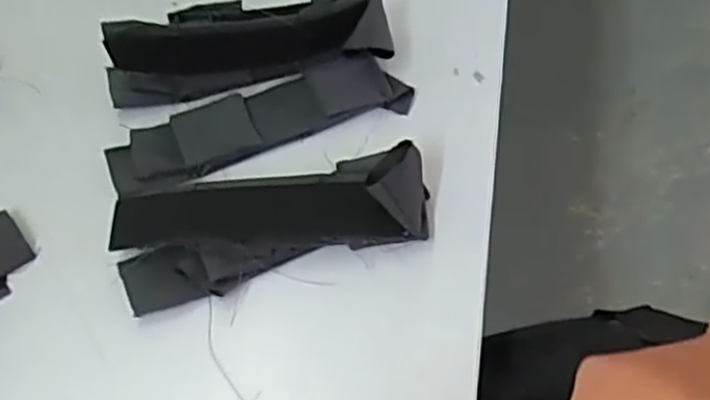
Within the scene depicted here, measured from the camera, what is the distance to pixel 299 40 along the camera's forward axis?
1.719 ft

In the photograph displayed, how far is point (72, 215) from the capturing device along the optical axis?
0.490 meters

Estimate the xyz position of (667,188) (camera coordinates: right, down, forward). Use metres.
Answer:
(0.559, -0.020, 1.339)

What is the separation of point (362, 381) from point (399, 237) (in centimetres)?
9.1

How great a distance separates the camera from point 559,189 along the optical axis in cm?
154.5

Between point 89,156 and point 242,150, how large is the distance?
0.362ft

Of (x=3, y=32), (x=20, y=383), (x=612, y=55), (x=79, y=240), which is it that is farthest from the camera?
(x=612, y=55)

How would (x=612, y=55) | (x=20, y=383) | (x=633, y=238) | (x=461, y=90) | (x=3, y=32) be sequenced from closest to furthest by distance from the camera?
(x=20, y=383), (x=461, y=90), (x=3, y=32), (x=633, y=238), (x=612, y=55)

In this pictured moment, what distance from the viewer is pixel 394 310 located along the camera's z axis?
0.443m

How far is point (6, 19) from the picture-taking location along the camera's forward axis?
2.019ft

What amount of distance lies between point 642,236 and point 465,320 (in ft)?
3.205

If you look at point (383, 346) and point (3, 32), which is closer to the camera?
point (383, 346)

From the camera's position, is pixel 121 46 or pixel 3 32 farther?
pixel 3 32

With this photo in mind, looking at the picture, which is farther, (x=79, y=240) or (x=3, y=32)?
(x=3, y=32)

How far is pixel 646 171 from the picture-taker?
1.412 m

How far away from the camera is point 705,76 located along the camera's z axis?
1.496 meters

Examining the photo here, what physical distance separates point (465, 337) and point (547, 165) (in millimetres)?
1168

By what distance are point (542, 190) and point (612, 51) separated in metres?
0.314

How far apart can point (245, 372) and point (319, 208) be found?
10.9 cm

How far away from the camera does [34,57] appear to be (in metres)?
0.630

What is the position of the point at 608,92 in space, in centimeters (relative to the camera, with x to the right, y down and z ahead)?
(50.8, -21.4, 150.9)

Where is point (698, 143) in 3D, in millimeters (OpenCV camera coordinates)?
(646, -105, 1416)

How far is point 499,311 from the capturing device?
153.9cm
